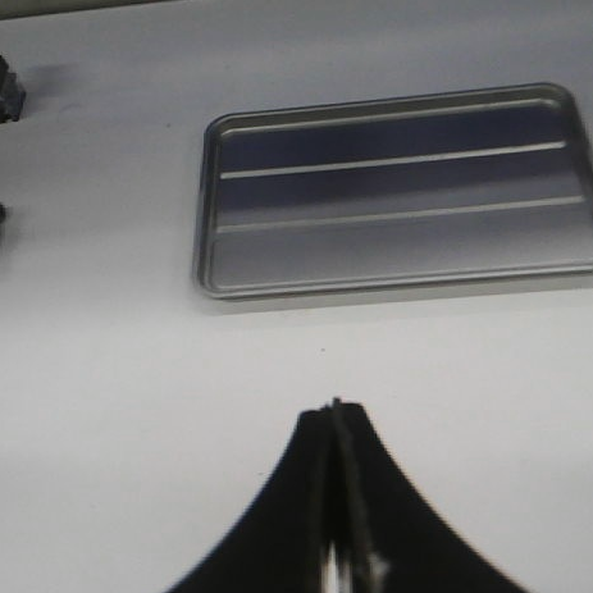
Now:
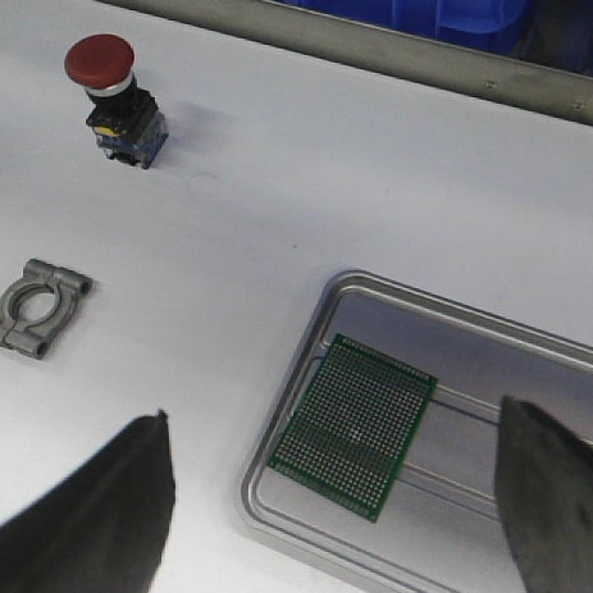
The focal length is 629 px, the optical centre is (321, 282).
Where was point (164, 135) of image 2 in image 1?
[22, 92]
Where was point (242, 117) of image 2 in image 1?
[84, 60]
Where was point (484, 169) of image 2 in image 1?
[295, 27]
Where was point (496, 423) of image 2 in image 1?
[374, 170]
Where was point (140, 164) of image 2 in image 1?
[10, 119]
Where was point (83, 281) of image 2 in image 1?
out of view
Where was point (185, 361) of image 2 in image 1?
[113, 230]
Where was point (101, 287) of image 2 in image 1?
[14, 210]
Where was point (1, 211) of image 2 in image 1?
out of view
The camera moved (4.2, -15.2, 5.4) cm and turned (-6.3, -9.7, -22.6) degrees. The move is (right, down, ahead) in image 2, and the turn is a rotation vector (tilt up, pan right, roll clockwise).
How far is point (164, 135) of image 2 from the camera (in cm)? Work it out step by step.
In image 1: (22, 92)
Lens distortion: small
Corrected for the turn = (22, 92) rotated by (6.3, 9.7, 22.6) degrees = (237, -54)
Disparity in y = -54 − 135 = -189 px
Pixels from centre = -54 − 282 = -336 px
Depth = (focal length × move down − pixels from centre × move ahead) / disparity = (629 × (-15.2) − (-336) × 5.4) / (-189) = (-9560.8 − (-1814.4)) / (-189) = -7746.4 / (-189) = 41.0 cm
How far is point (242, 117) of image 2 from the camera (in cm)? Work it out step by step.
In image 1: (84, 60)
Lens distortion: small
Corrected for the turn = (84, 60) rotated by (6.3, 9.7, 22.6) degrees = (304, -66)
Disparity in y = -66 − 117 = -183 px
Pixels from centre = -66 − 282 = -348 px
Depth = (focal length × move down − pixels from centre × move ahead) / disparity = (629 × (-15.2) − (-348) × 5.4) / (-183) = (-9560.8 − (-1879.2)) / (-183) = -7681.6 / (-183) = 42.0 cm
